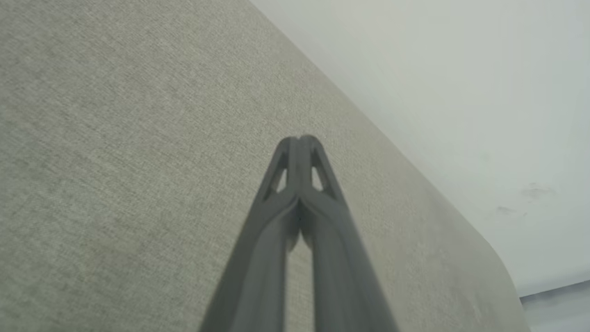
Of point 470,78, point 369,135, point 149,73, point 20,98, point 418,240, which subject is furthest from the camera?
point 470,78

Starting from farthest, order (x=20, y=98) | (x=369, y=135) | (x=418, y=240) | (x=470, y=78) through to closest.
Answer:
(x=470, y=78)
(x=369, y=135)
(x=418, y=240)
(x=20, y=98)

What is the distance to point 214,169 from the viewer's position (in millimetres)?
231

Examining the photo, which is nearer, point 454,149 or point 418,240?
point 418,240

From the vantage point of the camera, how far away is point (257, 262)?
69 millimetres

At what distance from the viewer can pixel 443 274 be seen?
413 millimetres

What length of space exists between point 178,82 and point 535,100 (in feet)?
2.255

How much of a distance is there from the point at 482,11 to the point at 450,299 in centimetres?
45.4

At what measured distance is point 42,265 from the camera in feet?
0.490

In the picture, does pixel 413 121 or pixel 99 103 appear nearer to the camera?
pixel 99 103

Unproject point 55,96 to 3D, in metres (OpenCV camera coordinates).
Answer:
(-0.123, -0.036, 0.177)

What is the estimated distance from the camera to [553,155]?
726 mm

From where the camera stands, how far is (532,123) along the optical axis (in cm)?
67.3

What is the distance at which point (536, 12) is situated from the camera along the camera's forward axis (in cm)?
51.8

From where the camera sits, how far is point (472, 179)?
808mm

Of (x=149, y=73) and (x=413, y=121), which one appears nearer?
(x=149, y=73)

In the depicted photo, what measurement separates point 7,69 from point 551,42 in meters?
0.728

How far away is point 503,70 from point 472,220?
0.460 meters

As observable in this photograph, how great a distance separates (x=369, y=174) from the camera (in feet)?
1.272

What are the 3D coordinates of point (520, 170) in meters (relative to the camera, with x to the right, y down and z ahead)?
(0.526, 0.012, 0.769)

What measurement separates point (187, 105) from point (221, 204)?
0.073m

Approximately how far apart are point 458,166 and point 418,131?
149 millimetres

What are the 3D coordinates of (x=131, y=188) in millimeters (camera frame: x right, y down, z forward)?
(-86, 11, 187)
